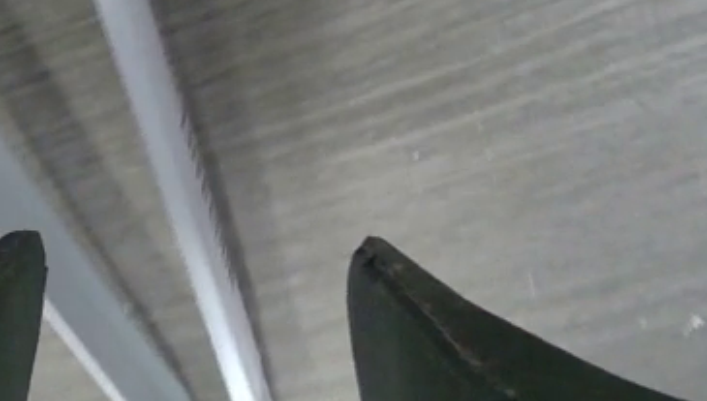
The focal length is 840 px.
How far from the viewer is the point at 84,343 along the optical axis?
0.19 meters

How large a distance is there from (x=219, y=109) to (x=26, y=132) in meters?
0.04

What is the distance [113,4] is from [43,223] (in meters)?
0.05

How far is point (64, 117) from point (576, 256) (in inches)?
4.47

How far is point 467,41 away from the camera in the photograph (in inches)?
6.57

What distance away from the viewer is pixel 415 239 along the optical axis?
0.616 feet

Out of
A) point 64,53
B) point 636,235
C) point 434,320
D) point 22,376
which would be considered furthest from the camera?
point 636,235

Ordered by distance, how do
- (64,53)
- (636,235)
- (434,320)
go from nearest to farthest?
(434,320), (64,53), (636,235)

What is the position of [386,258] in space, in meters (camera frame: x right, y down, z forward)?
(0.004, 0.009, 0.132)

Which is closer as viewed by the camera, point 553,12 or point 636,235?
point 553,12

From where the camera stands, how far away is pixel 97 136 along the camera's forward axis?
17.2cm

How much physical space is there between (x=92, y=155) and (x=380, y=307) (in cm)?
8.4

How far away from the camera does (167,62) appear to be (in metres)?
0.16

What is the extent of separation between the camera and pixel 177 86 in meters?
0.17

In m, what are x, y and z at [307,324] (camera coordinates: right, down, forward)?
(-0.011, 0.029, 0.197)

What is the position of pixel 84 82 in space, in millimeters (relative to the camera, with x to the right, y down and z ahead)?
(-56, -24, 166)

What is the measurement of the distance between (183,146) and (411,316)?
0.266ft

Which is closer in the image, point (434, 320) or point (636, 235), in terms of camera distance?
point (434, 320)

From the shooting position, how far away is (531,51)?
0.553 ft

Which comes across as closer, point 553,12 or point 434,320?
point 434,320

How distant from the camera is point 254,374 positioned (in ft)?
0.66

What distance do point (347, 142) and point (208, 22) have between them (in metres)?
0.04

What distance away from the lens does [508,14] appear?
0.541ft
